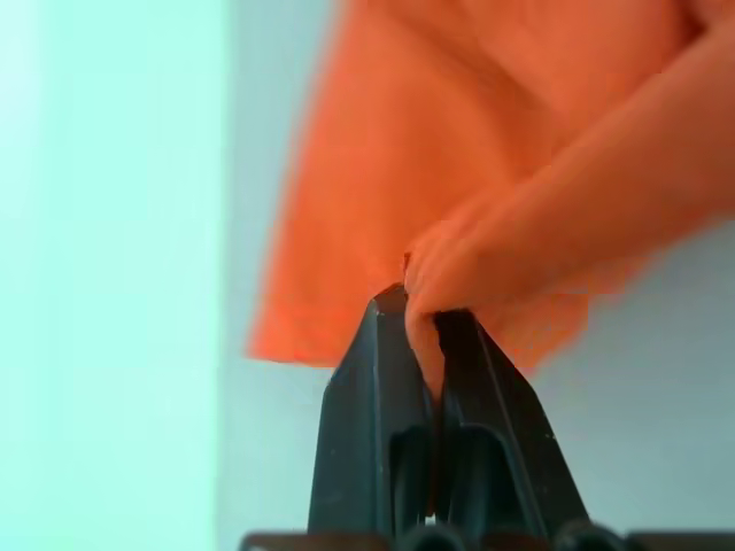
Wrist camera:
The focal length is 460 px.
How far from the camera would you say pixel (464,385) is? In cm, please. 6.3cm
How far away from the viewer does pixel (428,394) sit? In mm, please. 64mm
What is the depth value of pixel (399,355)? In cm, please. 6.6cm
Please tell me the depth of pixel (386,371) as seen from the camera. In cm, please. 6.4cm
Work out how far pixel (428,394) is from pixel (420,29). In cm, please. 14.1cm
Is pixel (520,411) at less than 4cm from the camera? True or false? false
